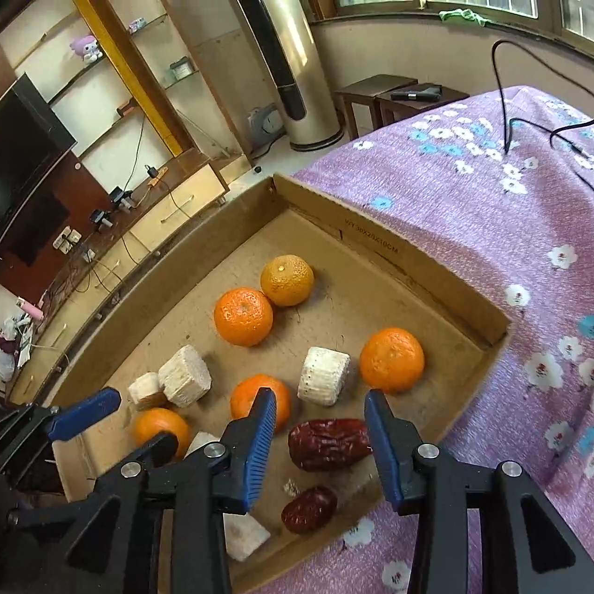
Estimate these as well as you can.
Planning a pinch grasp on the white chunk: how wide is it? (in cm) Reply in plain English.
Around 2.1 cm across.

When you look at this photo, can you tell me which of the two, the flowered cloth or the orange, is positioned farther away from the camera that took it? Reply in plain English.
The flowered cloth, by depth.

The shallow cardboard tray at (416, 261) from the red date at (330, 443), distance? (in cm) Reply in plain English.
Around 10.6 cm, point to point.

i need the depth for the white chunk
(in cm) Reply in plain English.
I'd estimate 13.9 cm.

